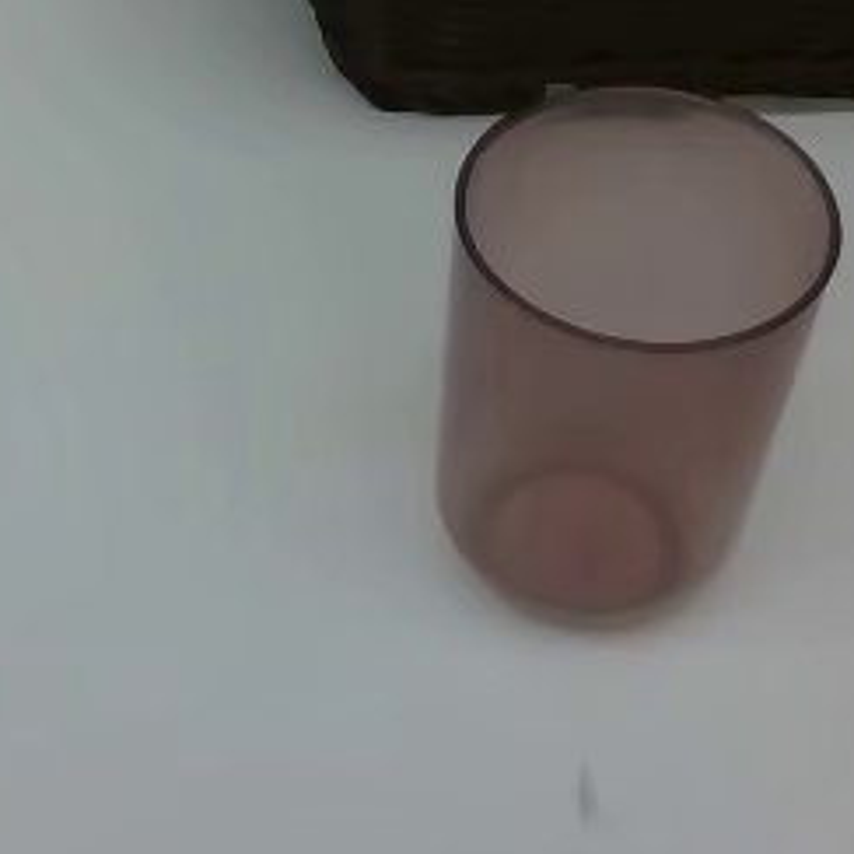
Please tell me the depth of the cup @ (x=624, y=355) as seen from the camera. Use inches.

About 14.3 inches.

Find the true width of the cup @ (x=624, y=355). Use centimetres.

About 6.6 centimetres.

